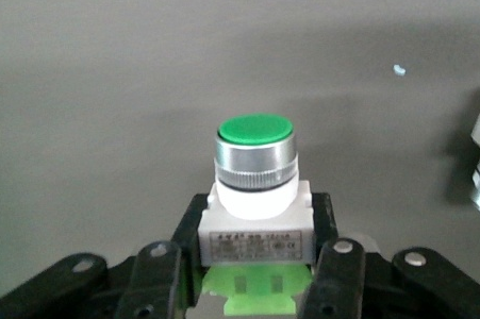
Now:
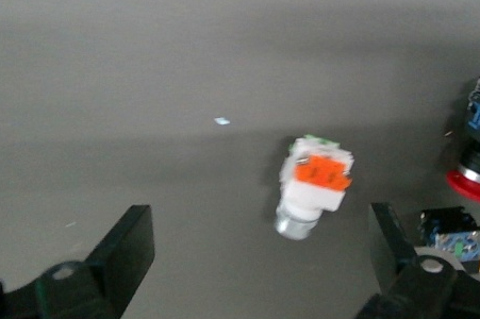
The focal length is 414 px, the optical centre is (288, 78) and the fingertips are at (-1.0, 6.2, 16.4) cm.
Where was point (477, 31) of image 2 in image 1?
out of view
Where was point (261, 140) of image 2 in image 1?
[445, 93]
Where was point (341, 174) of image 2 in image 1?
out of view
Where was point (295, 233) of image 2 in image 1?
out of view
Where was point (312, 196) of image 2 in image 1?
out of view
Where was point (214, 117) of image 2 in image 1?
[391, 64]
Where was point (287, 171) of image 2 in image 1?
out of view
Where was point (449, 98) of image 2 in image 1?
out of view
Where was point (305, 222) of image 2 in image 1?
out of view
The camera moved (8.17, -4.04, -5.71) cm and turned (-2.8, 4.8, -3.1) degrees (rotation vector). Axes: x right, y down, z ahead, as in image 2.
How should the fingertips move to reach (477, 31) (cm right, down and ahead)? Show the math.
In image 1: out of view, so can't triangulate
Depth ≈ 26.4 cm
Right of the camera = (x − centre x) × depth ÷ focal length = (477 − 288) × 26.4 ÷ 414 = 12.1 cm
Down from the camera = (y − centre y) × depth ÷ focal length = (31 − 78) × 26.4 ÷ 414 = -3.0 cm
From the fingertips = (right, down, depth) − fingertips = (12.1, -3.0, 26.4) − (-1.0, 6.2, 16.4) = (13.1, -9.2, 10.0) cm
Is that point where the fingertips would close? no
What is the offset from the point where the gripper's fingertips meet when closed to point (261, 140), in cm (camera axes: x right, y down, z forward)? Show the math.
In image 1: (445, 93)
Lens distortion: small
Corrected for the turn = (445, 93) rotated by (2.8, -4.8, 3.1) degrees = (406, 80)
Disparity in x = 406 − 261 = 145 px
Pixels from centre = 406 − 288 = 118 px
Depth = (focal length × move right − pixels from centre × move ahead) ÷ disparity = (414 × 8.17 − 118 × (-5.71)) ÷ 145 = (3382.38 − (-673.78)) ÷ 145 = 4056.16 ÷ 145 = 28.0 cm
Right of the camera = (x − centre x) × depth ÷ focal length = (261 − 288) × 28.0 ÷ 414 = -1.8 cm
Down from the camera = (y − centre y) × depth ÷ focal length = (140 − 78) × 28.0 ÷ 414 = 4.2 cm
From the fingertips = (right, down, depth) − fingertips = (-1.8, 4.2, 28.0) − (-1.0, 6.2, 16.4) = (-0.8, -2.0, 11.6) cm
Is that point where the fingertips would close? no
